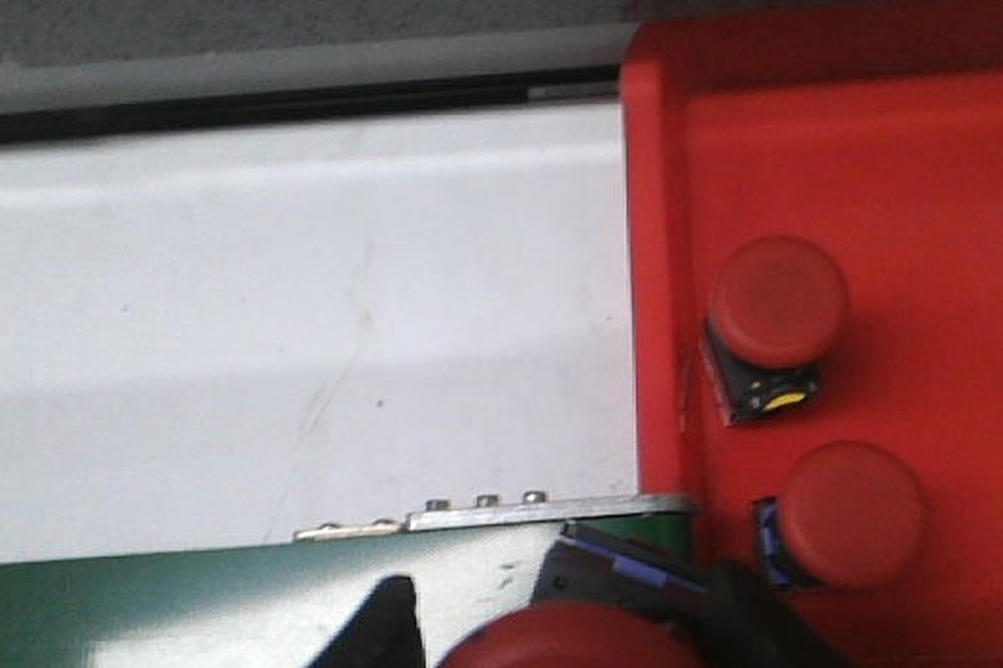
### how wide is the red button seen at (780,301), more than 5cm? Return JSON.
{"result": false}

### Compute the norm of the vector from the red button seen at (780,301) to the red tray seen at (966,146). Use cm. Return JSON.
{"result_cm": 14.1}

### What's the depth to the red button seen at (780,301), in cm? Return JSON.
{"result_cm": 25.6}

